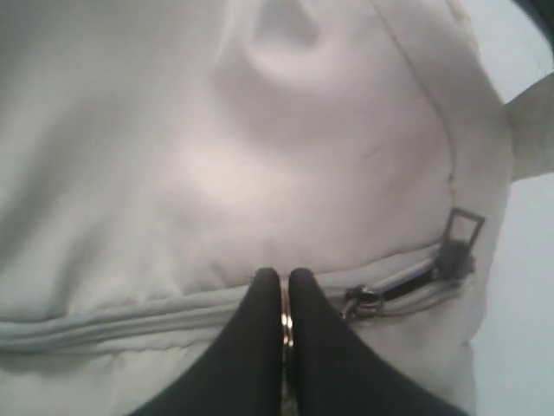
The point at (262, 347) is at a depth of 80 mm.
The range from the camera to the point at (335, 372) is 70 mm.
The camera's distance to the point at (206, 362) comes out to 75 mm.
In camera coordinates, the point at (313, 288) has a depth of 102 mm.
The distance of the point at (206, 362) from the point at (262, 347) is about 11 mm.
